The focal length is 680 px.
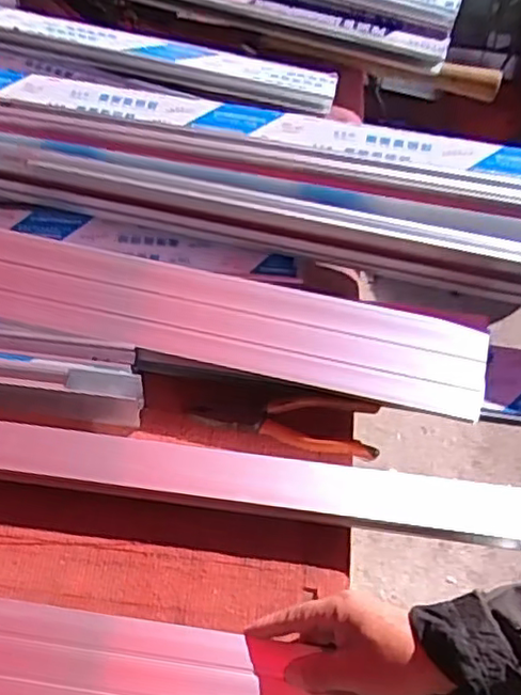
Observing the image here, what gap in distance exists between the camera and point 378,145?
693mm

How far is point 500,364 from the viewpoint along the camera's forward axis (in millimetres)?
644

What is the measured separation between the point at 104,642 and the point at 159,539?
0.101m

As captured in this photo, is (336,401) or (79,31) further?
(79,31)

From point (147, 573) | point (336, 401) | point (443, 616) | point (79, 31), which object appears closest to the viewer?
point (443, 616)

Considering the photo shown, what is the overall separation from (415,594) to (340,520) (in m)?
0.827

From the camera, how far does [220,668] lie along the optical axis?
471 mm

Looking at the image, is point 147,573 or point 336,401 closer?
point 147,573

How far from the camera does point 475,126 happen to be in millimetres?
1912

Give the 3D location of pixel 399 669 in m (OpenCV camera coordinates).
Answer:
(0.091, 0.212, 0.424)

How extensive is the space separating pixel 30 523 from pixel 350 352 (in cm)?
31.7

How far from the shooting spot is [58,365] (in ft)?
1.939

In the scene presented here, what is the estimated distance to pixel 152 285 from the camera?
0.637 metres

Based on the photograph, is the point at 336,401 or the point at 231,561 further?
the point at 336,401

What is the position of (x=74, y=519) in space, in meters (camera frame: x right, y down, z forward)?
(-0.160, 0.148, 0.549)

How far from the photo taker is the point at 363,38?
894 mm

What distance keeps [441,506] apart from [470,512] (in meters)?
0.023

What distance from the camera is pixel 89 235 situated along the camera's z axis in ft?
2.247

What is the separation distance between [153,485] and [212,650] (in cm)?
14.1

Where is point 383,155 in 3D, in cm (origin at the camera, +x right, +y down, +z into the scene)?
(11.1, -17.1, 69.0)

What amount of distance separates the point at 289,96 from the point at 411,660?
64.5 cm

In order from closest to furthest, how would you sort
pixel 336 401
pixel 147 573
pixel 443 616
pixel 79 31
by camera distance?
pixel 443 616 < pixel 147 573 < pixel 336 401 < pixel 79 31

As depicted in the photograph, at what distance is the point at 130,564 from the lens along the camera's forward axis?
0.534 m
